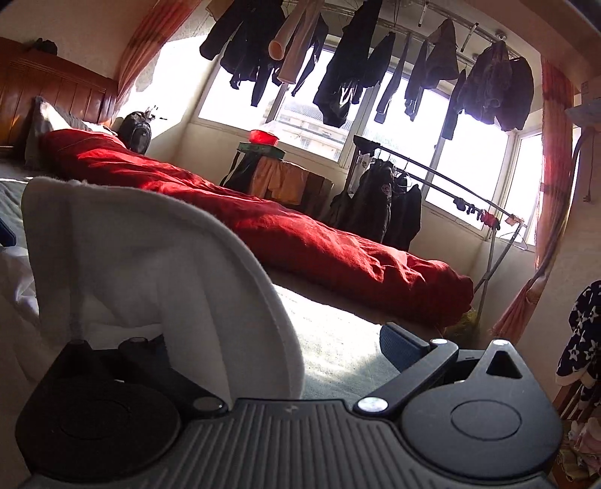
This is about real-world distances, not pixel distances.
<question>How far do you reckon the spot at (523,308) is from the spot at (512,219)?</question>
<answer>0.68 meters</answer>
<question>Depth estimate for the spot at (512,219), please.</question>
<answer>1.60 meters</answer>
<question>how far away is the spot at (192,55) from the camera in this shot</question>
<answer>1.93 meters</answer>
